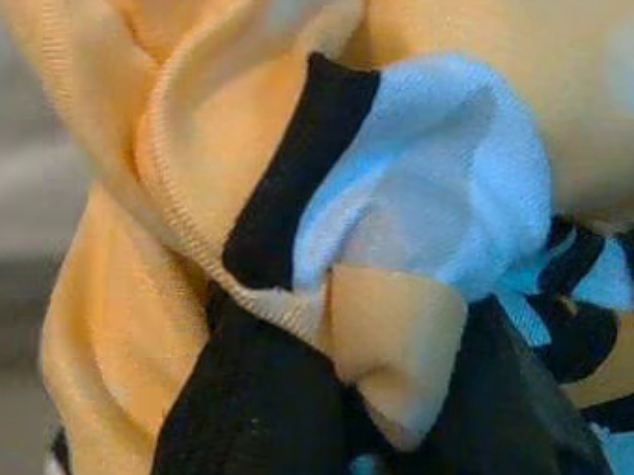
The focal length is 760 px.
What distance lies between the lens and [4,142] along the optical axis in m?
0.238

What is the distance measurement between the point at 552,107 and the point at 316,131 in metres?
0.034

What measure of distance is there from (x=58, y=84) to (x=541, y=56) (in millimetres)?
52

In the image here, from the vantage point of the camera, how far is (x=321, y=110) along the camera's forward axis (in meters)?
0.065

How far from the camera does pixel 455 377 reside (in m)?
0.067

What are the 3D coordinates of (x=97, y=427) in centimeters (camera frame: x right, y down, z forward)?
(-2.7, 2.4, 9.4)

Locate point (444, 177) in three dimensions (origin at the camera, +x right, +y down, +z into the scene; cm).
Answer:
(1.1, -0.5, 6.8)

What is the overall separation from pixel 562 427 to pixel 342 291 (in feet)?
0.069

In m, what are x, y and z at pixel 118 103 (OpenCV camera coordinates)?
(-0.020, -0.013, 0.075)

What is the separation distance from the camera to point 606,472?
0.065 meters

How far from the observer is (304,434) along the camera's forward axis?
62mm

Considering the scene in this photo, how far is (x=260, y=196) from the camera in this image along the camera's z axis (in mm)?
66

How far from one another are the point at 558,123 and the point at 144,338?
0.053 m

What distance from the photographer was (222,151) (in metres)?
0.070

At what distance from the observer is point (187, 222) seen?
6.8 cm

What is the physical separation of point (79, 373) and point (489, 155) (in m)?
0.059

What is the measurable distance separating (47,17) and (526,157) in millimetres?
48

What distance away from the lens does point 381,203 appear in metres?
0.065

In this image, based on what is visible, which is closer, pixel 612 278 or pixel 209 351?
pixel 209 351

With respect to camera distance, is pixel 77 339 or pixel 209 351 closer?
pixel 209 351
